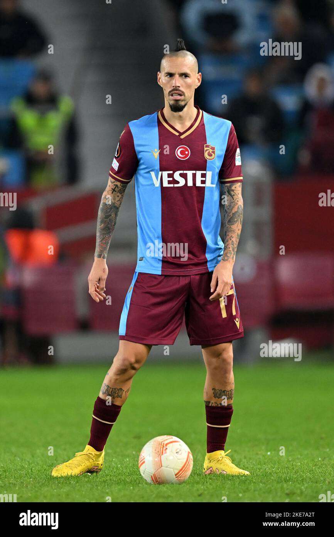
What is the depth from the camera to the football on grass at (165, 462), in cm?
473.0
